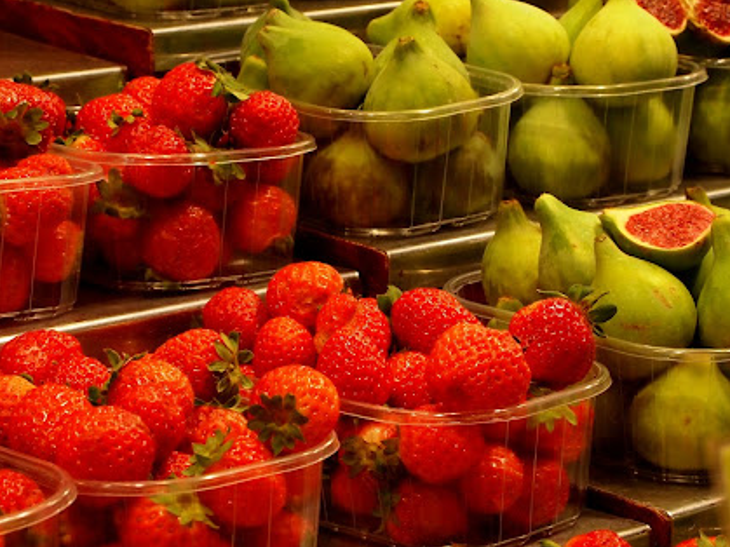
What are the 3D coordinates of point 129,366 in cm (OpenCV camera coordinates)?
(-23, 9, 164)

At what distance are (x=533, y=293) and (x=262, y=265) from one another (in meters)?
0.35

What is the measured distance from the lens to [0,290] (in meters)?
1.95

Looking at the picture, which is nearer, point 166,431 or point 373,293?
point 166,431

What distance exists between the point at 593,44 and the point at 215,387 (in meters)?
0.90

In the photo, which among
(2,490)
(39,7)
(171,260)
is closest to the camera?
(2,490)

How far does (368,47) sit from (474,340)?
0.78m

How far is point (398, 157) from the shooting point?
224cm

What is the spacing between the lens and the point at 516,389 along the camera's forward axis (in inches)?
69.4

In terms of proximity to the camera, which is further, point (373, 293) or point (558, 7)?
point (558, 7)

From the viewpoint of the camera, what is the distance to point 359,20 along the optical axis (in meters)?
2.64

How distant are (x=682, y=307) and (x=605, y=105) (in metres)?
0.50

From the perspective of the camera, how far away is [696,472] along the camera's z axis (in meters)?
2.03

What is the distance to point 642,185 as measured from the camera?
2489 mm

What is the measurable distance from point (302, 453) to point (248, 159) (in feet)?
1.76

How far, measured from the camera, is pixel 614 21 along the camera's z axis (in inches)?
95.5

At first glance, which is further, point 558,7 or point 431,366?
point 558,7

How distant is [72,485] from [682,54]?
1.42m

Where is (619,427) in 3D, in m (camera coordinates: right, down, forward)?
(0.30, 0.18, 2.04)

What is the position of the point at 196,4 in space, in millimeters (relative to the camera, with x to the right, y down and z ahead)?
(-249, -397, 2489)

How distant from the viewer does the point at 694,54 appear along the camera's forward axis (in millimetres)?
2606

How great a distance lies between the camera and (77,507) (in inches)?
61.9

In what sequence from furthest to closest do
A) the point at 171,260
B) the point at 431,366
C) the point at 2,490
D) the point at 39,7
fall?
the point at 39,7
the point at 171,260
the point at 431,366
the point at 2,490
